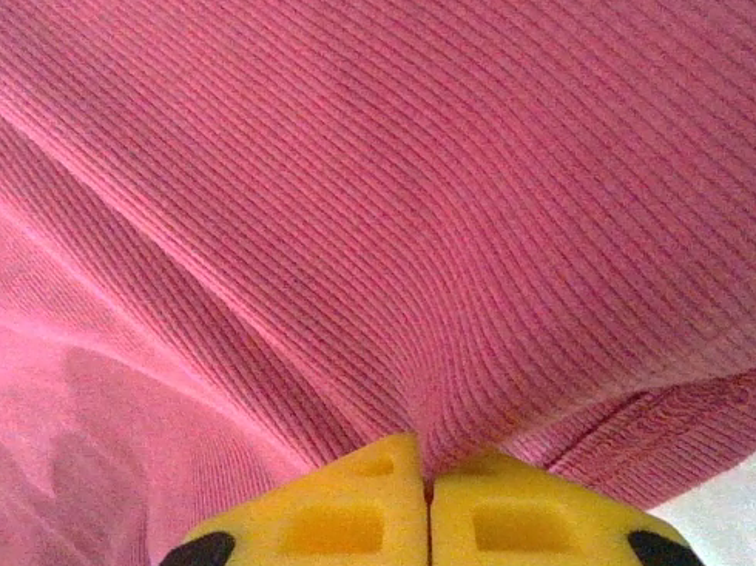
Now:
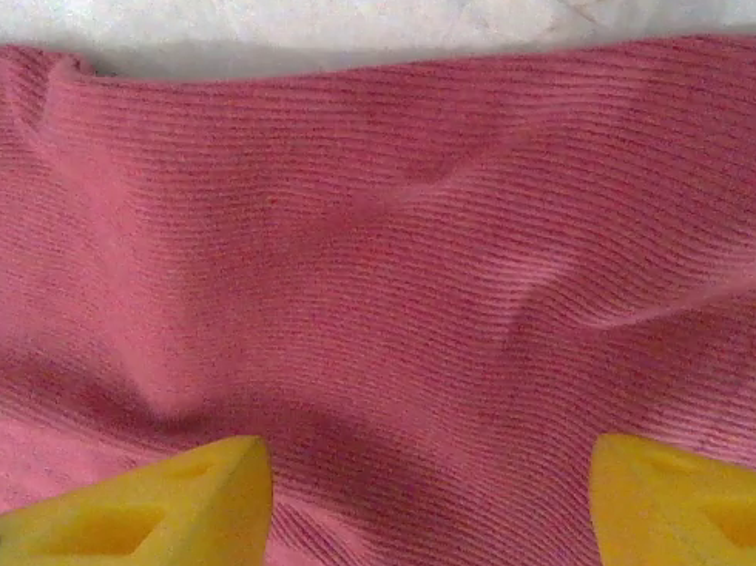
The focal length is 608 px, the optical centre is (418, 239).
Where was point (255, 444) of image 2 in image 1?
on the gripper
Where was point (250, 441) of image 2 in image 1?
on the gripper
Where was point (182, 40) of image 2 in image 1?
out of view
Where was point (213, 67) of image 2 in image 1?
out of view
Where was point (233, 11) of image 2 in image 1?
out of view
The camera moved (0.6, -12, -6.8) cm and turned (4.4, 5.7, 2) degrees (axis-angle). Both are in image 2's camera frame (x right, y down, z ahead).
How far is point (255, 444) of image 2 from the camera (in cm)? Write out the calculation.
In image 1: it moves with the camera, so can't triangulate
Estimated depth ≈ 8.7 cm
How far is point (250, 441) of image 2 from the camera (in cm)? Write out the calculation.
In image 1: it moves with the camera, so can't triangulate
Estimated depth ≈ 8.6 cm
